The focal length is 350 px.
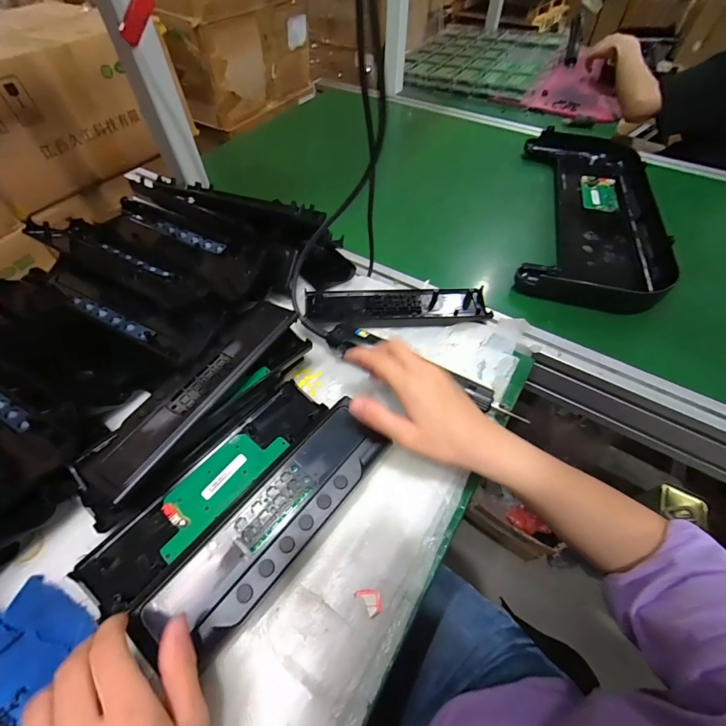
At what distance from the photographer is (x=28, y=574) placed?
11.91 inches

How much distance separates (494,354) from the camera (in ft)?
1.456

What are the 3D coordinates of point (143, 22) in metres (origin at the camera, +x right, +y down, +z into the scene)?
(-0.251, -0.389, 0.405)

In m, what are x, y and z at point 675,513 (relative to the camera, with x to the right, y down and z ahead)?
(0.720, 0.346, 0.818)

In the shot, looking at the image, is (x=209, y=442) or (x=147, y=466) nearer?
(x=147, y=466)

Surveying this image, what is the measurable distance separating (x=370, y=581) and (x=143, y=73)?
623mm

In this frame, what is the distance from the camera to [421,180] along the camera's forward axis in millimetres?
951

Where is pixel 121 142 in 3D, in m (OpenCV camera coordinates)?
(-0.622, -0.568, 0.912)

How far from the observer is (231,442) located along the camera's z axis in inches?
14.36

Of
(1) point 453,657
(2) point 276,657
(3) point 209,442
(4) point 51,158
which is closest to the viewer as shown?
(2) point 276,657

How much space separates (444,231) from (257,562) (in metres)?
0.826

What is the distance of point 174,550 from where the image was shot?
30.7 cm

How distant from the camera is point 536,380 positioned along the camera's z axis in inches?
19.27

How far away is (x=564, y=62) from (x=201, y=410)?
4.842 feet

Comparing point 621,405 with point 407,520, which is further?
point 621,405

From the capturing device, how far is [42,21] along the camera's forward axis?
0.906m

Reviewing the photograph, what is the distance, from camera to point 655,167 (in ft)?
2.572

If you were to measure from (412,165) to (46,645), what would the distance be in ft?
3.647

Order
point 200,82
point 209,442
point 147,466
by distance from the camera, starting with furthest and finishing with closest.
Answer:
point 200,82
point 209,442
point 147,466

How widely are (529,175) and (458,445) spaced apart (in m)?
0.699

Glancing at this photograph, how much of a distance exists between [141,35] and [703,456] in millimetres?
823

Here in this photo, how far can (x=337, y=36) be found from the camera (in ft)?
5.721

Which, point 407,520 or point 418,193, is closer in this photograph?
point 407,520
